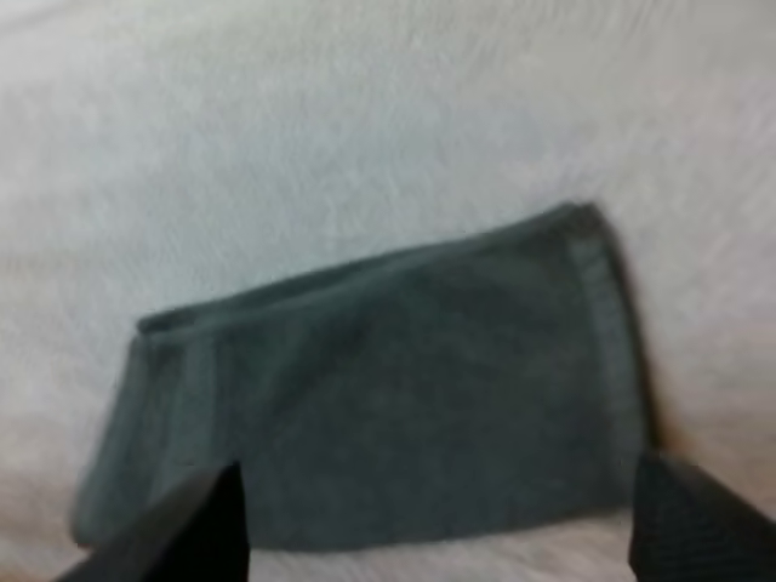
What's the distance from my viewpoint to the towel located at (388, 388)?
About 36.6 centimetres

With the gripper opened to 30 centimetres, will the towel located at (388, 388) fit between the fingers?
Yes

